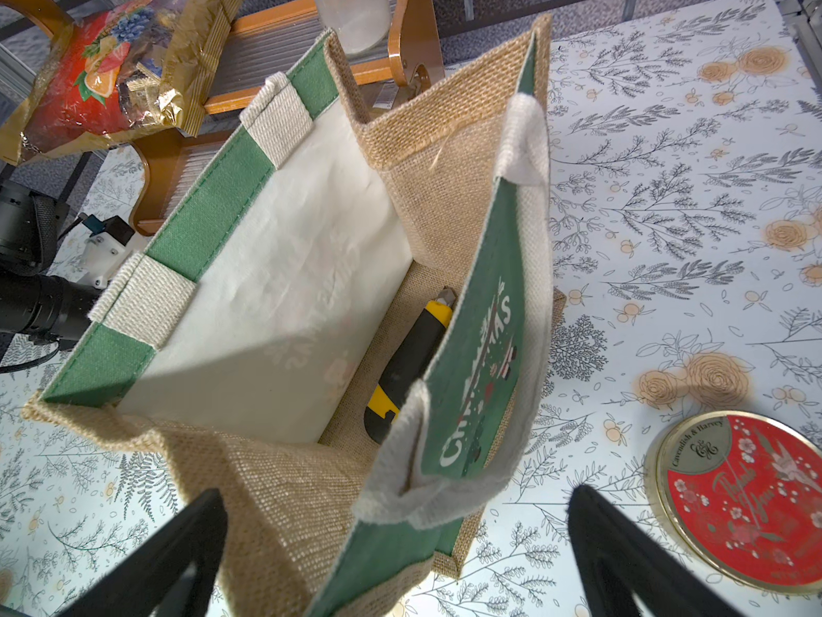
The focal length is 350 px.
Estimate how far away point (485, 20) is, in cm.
50.5
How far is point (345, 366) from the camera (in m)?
0.348
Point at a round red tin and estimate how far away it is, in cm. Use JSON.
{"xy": [750, 494], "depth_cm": 22.6}
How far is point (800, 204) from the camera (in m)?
0.315
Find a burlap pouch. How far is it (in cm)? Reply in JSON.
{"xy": [317, 557], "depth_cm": 13.2}
